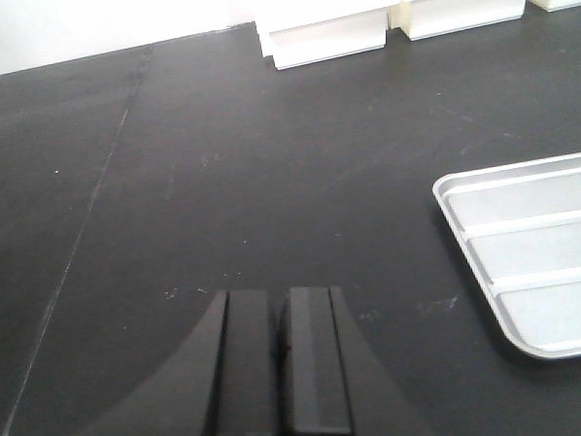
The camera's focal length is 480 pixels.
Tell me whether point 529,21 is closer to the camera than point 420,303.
no

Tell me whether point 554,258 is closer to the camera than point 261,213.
yes

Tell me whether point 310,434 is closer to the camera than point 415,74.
yes

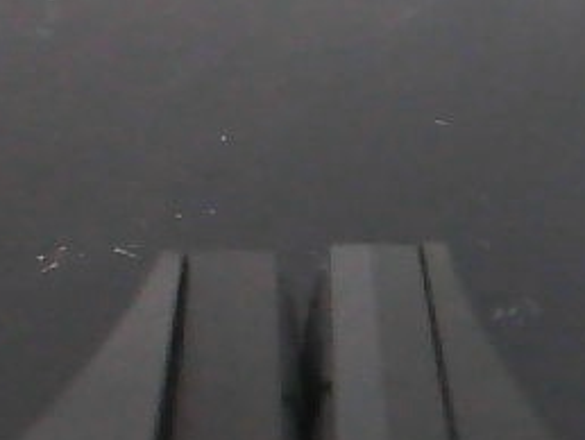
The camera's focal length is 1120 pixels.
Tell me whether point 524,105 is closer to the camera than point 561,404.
no

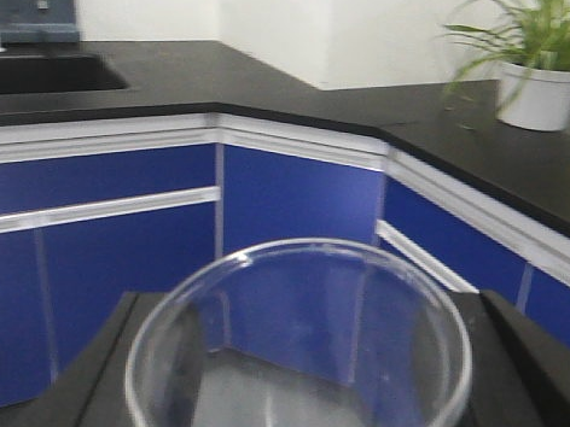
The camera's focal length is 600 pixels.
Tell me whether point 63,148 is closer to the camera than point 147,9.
yes

